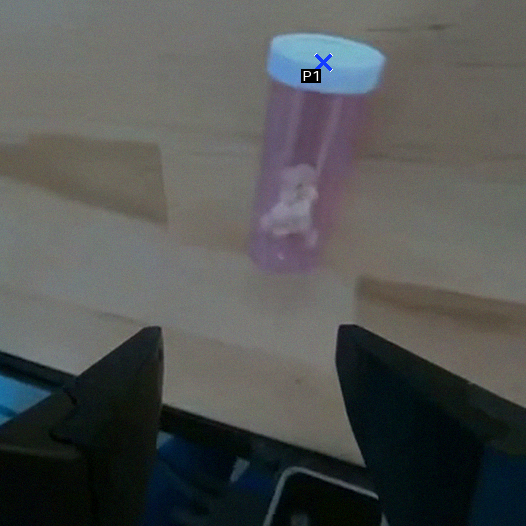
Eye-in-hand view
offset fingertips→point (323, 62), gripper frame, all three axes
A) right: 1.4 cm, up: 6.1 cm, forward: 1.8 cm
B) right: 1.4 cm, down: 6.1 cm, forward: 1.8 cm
A
